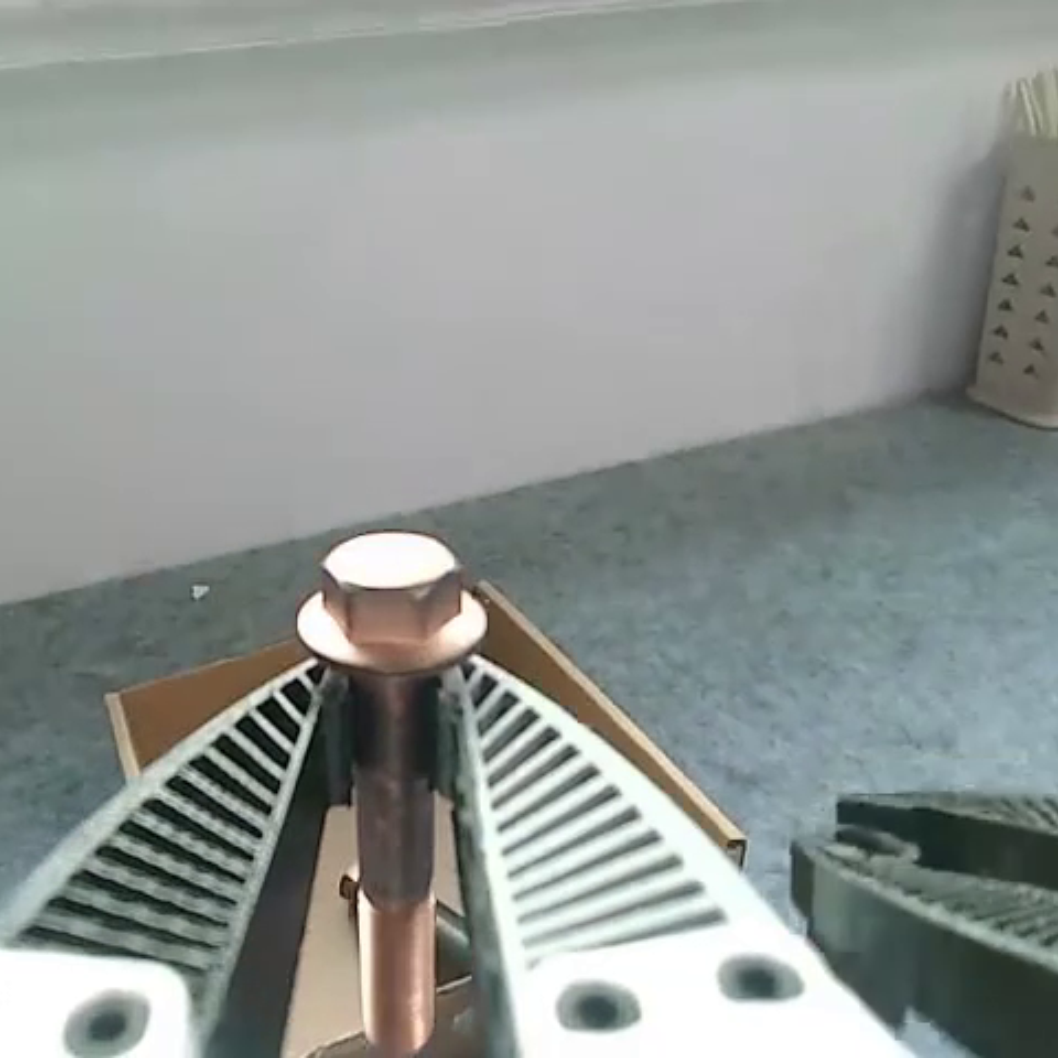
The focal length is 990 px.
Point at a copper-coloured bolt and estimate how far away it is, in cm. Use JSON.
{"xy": [391, 591], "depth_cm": 11.7}
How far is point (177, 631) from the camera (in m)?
0.47
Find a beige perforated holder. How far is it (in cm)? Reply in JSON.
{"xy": [1045, 263], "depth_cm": 58.1}
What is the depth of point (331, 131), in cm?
45.7
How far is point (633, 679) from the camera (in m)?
0.42
